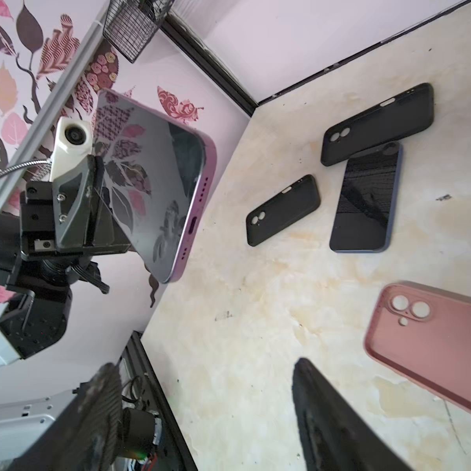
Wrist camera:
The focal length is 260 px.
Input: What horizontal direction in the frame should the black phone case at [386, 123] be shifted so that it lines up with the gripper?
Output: Left.
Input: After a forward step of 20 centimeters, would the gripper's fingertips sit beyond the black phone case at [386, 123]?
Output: No.
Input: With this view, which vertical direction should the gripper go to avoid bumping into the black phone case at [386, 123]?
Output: Down.
